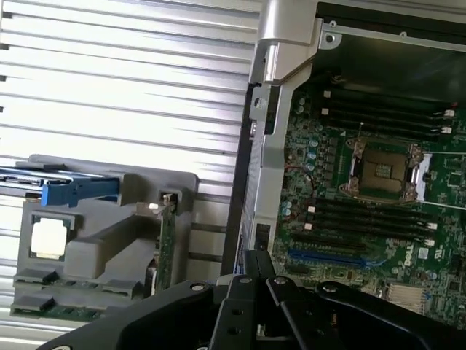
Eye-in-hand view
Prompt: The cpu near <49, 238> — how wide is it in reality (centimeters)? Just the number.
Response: 4.2

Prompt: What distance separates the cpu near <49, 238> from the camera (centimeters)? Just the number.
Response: 34.8

